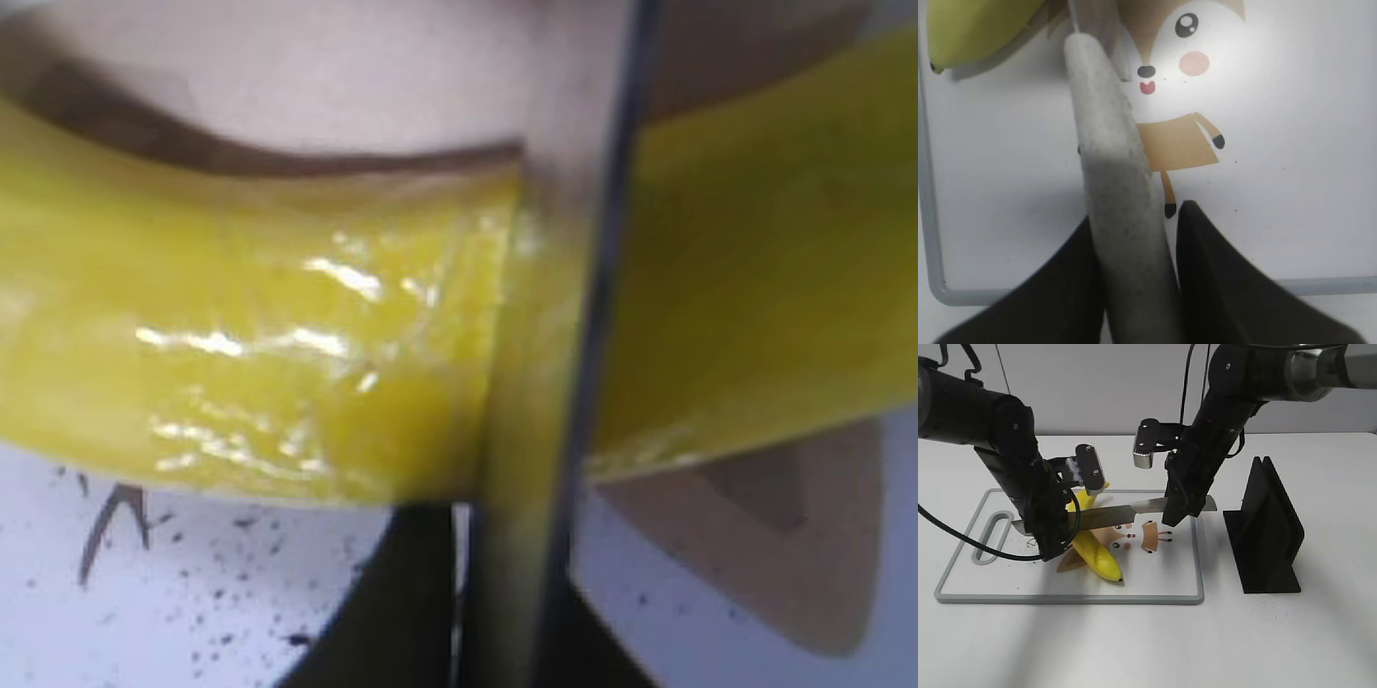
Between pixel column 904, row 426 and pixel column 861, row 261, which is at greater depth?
pixel column 904, row 426
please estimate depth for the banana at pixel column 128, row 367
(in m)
0.107m
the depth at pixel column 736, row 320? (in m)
0.105m
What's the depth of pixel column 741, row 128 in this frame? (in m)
0.106m
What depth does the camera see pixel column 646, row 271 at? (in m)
0.106m
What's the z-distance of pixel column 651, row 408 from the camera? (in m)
0.107m
